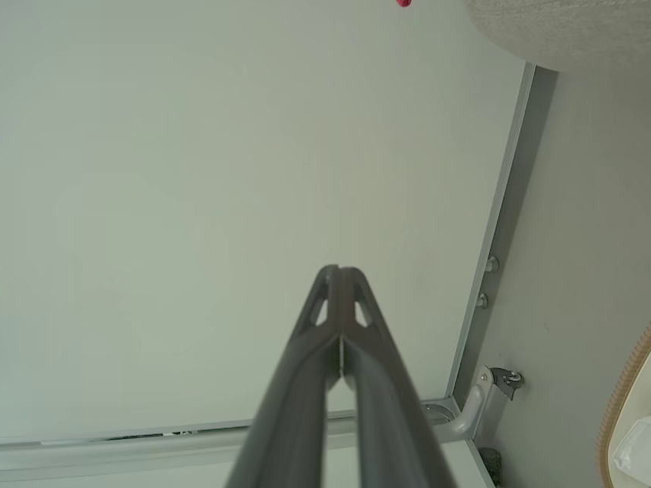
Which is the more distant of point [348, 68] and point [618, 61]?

Point [348, 68]

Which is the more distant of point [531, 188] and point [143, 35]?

Point [531, 188]

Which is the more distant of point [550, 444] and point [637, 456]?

Point [550, 444]

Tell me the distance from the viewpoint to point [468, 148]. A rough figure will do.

72 cm

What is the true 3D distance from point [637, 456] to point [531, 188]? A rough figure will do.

51 cm

